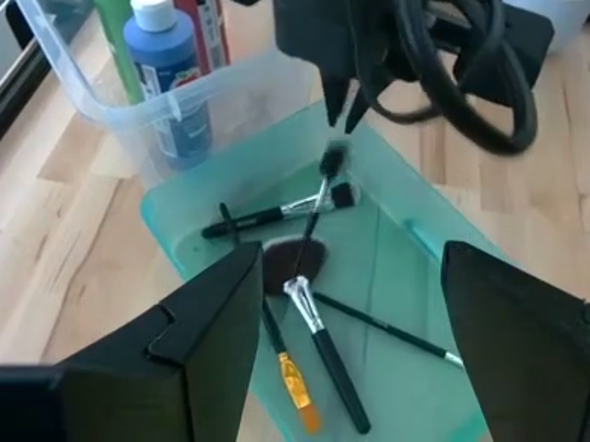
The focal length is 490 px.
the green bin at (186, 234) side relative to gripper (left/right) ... Left
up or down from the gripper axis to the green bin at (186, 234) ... Down
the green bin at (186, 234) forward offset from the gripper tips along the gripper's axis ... 10.6 inches
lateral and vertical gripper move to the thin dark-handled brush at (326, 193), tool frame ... Right 0.1 inches and down 4.3 inches
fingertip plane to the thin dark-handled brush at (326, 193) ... 12.2 inches
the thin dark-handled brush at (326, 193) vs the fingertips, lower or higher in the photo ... Higher
